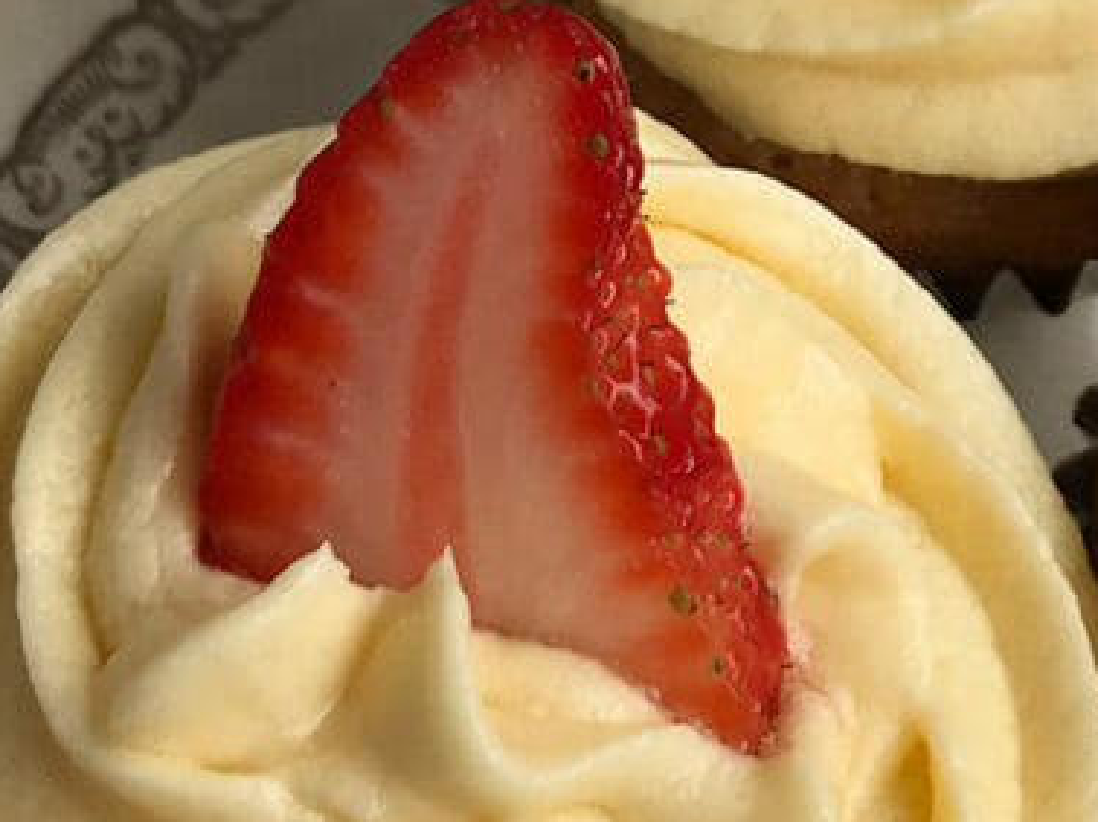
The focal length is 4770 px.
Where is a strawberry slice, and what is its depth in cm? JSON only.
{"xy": [495, 373], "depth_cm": 26.3}
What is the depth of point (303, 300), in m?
0.27
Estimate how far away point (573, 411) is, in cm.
26.1
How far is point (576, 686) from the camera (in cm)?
26.4
